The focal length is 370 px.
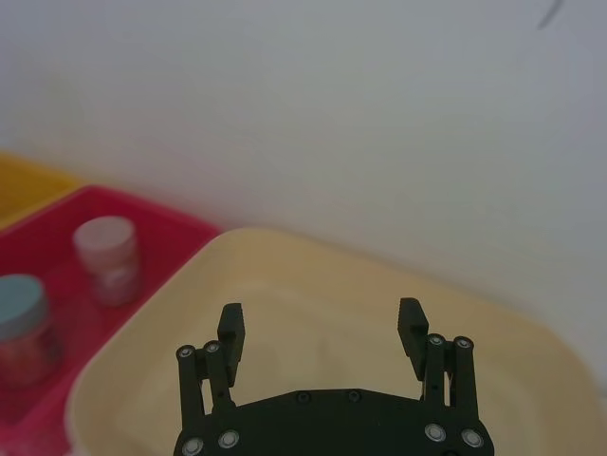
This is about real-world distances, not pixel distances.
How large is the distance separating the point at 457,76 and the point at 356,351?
27.4 centimetres

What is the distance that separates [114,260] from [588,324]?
19.51 inches

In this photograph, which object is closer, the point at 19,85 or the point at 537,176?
the point at 537,176

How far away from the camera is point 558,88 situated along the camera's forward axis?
28.3cm

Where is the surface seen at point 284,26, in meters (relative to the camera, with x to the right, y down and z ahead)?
(-0.018, -0.176, 0.322)

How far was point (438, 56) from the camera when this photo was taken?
0.297 metres

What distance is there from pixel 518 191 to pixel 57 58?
50.5 centimetres

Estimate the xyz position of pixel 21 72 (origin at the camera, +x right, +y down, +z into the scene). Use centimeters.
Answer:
(-34.3, -18.8, 44.6)

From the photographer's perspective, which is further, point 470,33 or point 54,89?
point 54,89

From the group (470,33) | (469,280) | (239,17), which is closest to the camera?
(470,33)

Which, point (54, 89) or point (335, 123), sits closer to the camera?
point (335, 123)

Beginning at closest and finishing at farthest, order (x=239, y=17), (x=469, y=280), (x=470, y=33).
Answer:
(x=470, y=33), (x=239, y=17), (x=469, y=280)

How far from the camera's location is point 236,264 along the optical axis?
420 millimetres

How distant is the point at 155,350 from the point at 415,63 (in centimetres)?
34.3

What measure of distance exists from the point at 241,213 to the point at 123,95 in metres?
0.187

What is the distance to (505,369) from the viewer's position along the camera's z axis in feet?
1.215

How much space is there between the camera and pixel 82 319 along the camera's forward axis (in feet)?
1.314

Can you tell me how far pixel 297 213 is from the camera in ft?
1.408

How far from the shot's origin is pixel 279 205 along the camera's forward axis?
0.432 metres

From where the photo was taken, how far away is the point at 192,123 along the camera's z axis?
410 mm

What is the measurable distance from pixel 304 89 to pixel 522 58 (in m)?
0.178

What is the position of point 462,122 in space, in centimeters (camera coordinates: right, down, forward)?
(13.5, -9.1, 31.9)

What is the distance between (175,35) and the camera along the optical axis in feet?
1.174
